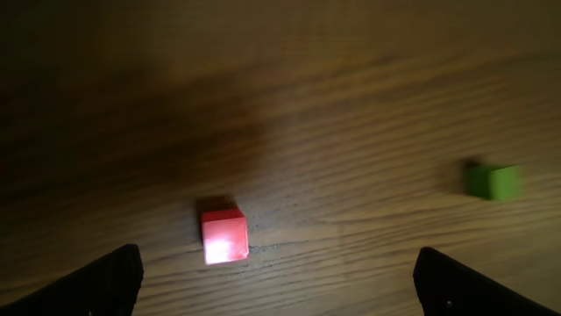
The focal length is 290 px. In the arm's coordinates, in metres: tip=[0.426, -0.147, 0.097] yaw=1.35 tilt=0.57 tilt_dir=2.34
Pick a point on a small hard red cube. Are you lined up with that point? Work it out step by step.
Small hard red cube: pixel (224, 223)
Going straight down, the gripper lands at: (240, 217)
Offset right in the picture ≈ -0.010 m
Offset up in the picture ≈ -0.003 m
Picture right, in the arm's axes = (cos(yaw), sin(yaw)) = (cos(1.35), sin(1.35)) = (0.219, 0.976)
Picture up, in the arm's axes = (-sin(yaw), cos(yaw)) = (-0.976, 0.219)
Move = offset right * picture right + offset up * picture up = -0.010 * (0.219, 0.976) + (-0.003) * (-0.976, 0.219) = (0.001, -0.010) m
New position = tip + move = (0.426, -0.147) + (0.001, -0.010) = (0.427, -0.157) m
Length of the move = sqrt(0.001^2 + (-0.010)^2) = 0.010 m
Lined up (within 0.02 m)? 0.010 < 0.02, so yes
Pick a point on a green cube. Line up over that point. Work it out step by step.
Green cube: pixel (492, 180)
Going straight down, the gripper lands at: (240, 217)
Offset right in the picture ≈ 0.205 m
Offset up in the picture ≈ 0.020 m
Picture right, in the arm's axes = (cos(yaw), sin(yaw)) = (cos(1.35), sin(1.35)) = (0.219, 0.976)
Picture up, in the arm's axes = (-sin(yaw), cos(yaw)) = (-0.976, 0.219)
Move = offset right * picture right + offset up * picture up = 0.205 * (0.219, 0.976) + 0.020 * (-0.976, 0.219) = (0.025, 0.204) m
New position = tip + move = (0.426, -0.147) + (0.025, 0.204) = (0.451, 0.057) m
Length of the move = sqrt(0.025^2 + 0.204^2) = 0.206 m
Already lined up (within 0.02 m)? 0.206 >= 0.02, so no
